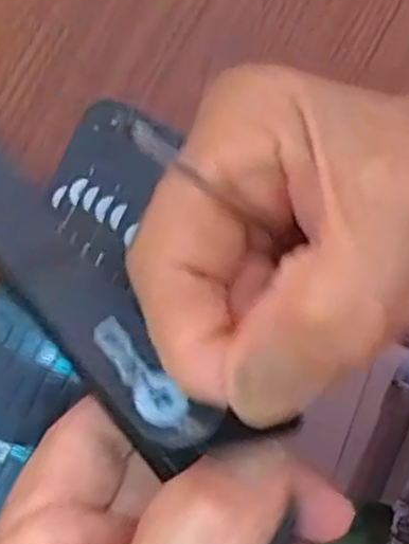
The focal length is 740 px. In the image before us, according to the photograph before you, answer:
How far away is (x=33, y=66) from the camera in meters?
0.318

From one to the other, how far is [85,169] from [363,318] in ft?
0.627

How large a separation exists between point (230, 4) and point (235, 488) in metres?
0.246

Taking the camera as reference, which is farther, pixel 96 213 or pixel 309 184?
pixel 96 213

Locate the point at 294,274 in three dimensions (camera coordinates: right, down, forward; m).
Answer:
(0.018, 0.000, 0.148)

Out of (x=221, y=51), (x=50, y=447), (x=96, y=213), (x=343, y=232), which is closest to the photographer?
(x=343, y=232)

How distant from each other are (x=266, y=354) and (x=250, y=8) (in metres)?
0.233

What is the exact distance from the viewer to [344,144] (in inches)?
6.16

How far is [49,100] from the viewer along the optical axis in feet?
1.031

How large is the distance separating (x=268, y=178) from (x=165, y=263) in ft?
0.093

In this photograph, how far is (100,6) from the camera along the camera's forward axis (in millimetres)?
332

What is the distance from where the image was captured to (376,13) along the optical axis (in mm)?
329

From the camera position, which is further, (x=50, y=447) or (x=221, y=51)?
(x=221, y=51)

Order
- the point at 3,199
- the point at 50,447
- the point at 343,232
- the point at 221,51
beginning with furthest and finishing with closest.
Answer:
the point at 221,51, the point at 3,199, the point at 50,447, the point at 343,232

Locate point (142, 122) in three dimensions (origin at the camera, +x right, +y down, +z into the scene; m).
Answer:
(-0.026, -0.063, 0.311)

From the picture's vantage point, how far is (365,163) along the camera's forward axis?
0.504 feet

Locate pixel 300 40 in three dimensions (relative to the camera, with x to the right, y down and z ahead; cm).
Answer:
(4.4, -10.6, 33.4)

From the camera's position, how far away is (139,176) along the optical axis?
0.304m

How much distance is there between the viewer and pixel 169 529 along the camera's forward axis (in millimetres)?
146

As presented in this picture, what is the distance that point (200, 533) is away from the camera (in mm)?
147

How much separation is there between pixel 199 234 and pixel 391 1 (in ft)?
0.738

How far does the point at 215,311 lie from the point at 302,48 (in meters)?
0.212
